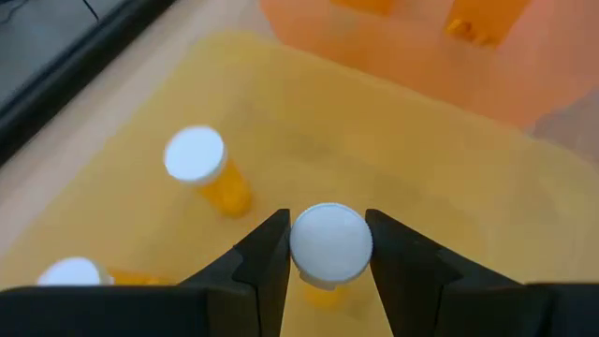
1. So how far away from us is pixel x=506, y=60 in this picture (mm)?
roughly 215 mm
2. Which object, the yellow bin at pixel x=449, y=187 or the white-capped medicine bottle at pixel x=328, y=245, has more distance to the camera?
the yellow bin
3. How far away does pixel x=109, y=90 sit from the point where this was shot (mm)?
roughly 228 mm
4. please estimate depth for pixel x=180, y=250
Give it in mm.
roughly 174 mm
